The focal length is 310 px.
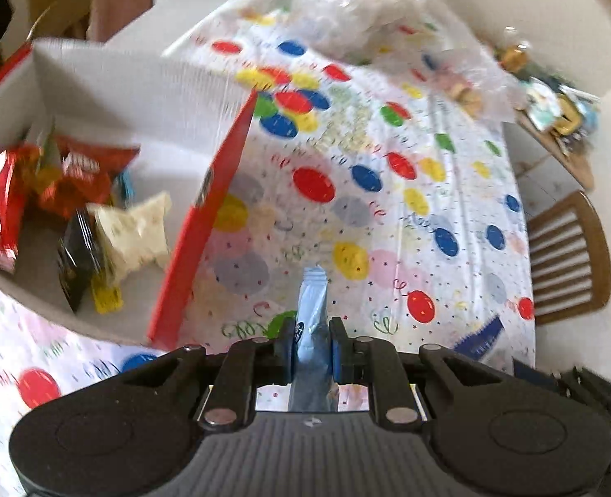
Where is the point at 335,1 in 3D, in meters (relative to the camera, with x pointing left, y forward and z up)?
(-0.042, 0.352, 0.371)

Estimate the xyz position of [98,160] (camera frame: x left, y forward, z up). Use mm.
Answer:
(166, 200, 71)

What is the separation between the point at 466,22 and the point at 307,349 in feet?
3.397

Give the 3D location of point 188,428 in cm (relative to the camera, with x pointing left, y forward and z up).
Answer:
(2.5, 5.4, -3.8)

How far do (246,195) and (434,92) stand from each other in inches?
18.35

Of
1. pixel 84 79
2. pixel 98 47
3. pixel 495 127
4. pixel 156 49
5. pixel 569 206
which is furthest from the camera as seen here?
pixel 569 206

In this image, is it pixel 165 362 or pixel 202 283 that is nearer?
pixel 165 362

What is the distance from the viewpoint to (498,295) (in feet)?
1.229

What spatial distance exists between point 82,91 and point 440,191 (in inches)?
18.45

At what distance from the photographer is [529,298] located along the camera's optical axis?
0.400 meters

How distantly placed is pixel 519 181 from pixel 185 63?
1.025 m

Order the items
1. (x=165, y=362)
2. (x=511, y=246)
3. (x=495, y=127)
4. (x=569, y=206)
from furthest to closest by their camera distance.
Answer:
(x=569, y=206) → (x=495, y=127) → (x=511, y=246) → (x=165, y=362)

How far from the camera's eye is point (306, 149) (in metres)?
0.349

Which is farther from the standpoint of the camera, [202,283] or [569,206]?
[569,206]

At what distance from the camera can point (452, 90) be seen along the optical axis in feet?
1.752

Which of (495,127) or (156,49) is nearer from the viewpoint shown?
(156,49)

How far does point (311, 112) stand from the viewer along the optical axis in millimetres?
376

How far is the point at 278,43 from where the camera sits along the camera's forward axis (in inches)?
16.50

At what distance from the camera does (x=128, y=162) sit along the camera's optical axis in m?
0.230

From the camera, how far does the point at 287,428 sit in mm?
58

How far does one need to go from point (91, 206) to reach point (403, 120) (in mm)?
429

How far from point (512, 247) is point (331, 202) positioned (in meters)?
0.332

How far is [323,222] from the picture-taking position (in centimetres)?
31.9
